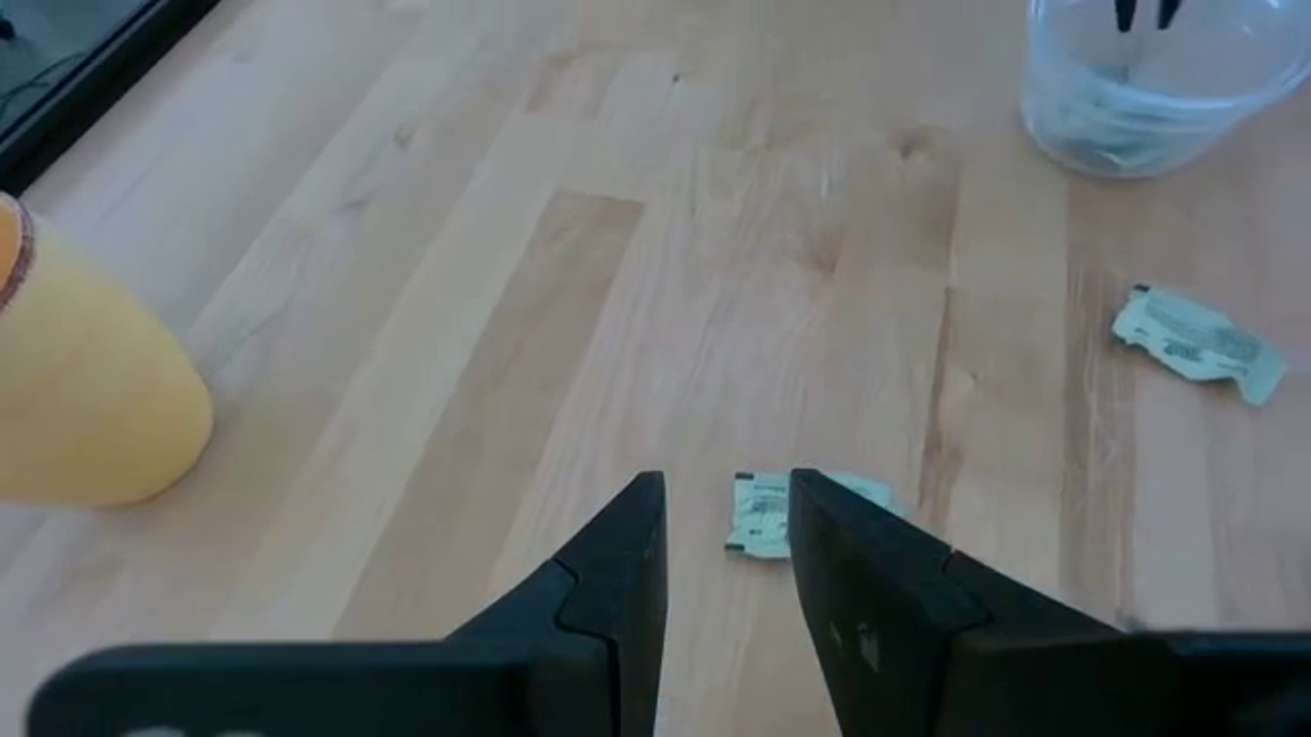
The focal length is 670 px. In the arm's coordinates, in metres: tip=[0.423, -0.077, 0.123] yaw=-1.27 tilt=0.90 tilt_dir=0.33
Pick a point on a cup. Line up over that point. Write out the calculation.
Cup: pixel (107, 410)
Spot straight below the gripper: (709, 634)
Gap right in the picture ~ -0.200 m
Gap up in the picture ~ 0.065 m
Picture right, in the arm's axes = (cos(yaw), sin(yaw)) = (cos(-1.27), sin(-1.27)) = (0.296, -0.955)
Picture up, in the arm's axes = (-sin(yaw), cos(yaw)) = (0.955, 0.296)
Move = gap right * picture right + gap up * picture up = -0.200 * (0.296, -0.955) + 0.065 * (0.955, 0.296) = (0.003, 0.210) m
New position = tip + move = (0.423, -0.077) + (0.003, 0.210) = (0.426, 0.133) m
Distance to move = sqrt(0.003**2 + 0.210**2) = 0.210 m
Lined up before moving (within 0.02 m)? 0.210 >= 0.02, so no
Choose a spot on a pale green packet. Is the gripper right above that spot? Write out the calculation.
Pale green packet: pixel (1185, 334)
Spot straight below the gripper: (709, 634)
Gap right in the picture ~ 0.188 m
Gap up in the picture ~ 0.104 m
Picture right, in the arm's axes = (cos(yaw), sin(yaw)) = (cos(-1.27), sin(-1.27)) = (0.296, -0.955)
Picture up, in the arm's axes = (-sin(yaw), cos(yaw)) = (0.955, 0.296)
Move = gap right * picture right + gap up * picture up = 0.188 * (0.296, -0.955) + 0.104 * (0.955, 0.296) = (0.155, -0.149) m
New position = tip + move = (0.423, -0.077) + (0.155, -0.149) = (0.578, -0.226) m
Distance to move = sqrt(0.155**2 + (-0.149)**2) = 0.215 m
Lined up (within 0.02 m)? 0.215 >= 0.02, so no
